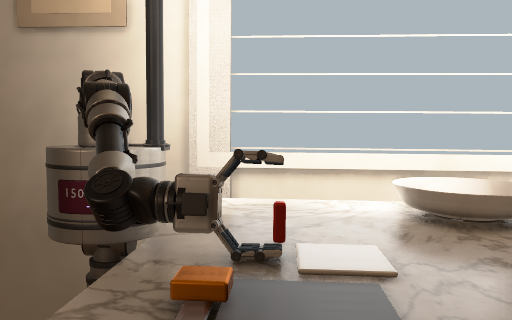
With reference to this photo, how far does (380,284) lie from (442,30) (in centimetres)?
127.1

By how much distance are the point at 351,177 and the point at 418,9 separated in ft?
2.170

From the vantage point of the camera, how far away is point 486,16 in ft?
4.796

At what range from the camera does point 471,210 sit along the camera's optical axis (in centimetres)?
79.4

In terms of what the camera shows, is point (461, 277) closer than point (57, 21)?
Yes

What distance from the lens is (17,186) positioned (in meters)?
1.653

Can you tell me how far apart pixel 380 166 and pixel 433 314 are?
1128 millimetres

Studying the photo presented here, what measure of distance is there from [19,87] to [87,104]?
41.35 inches

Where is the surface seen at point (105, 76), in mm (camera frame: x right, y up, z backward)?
(-406, 225, -1091)

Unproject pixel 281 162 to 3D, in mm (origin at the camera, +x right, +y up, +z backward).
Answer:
(36, -4, -579)

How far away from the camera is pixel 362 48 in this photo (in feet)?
4.921

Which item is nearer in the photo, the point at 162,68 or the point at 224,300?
the point at 224,300

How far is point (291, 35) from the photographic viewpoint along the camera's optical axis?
1515 mm

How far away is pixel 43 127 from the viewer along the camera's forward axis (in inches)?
64.09

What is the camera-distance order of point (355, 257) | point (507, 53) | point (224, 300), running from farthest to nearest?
point (507, 53)
point (355, 257)
point (224, 300)

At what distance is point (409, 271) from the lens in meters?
0.551

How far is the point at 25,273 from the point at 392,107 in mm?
1617

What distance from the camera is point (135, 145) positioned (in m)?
1.210

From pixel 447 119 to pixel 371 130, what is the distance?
27.8cm

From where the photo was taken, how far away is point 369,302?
42.6 centimetres

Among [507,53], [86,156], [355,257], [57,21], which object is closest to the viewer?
[355,257]

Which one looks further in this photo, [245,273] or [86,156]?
[86,156]

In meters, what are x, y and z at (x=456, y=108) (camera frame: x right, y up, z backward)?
(0.739, 0.190, -1.491)
